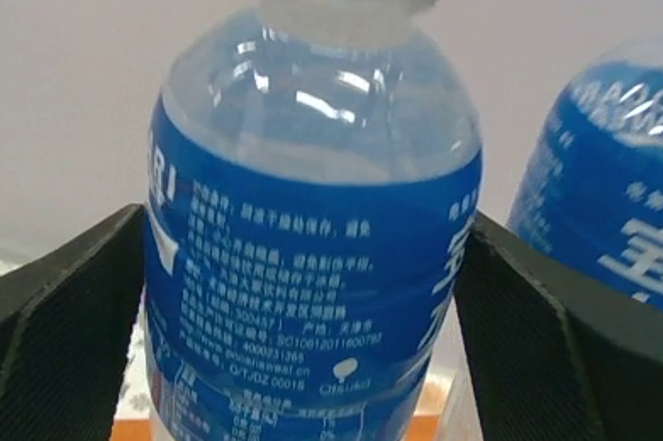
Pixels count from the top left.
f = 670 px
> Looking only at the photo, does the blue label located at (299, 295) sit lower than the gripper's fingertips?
Yes.
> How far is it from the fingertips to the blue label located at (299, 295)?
0.046 meters in a straight line.
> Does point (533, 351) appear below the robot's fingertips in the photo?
Yes.
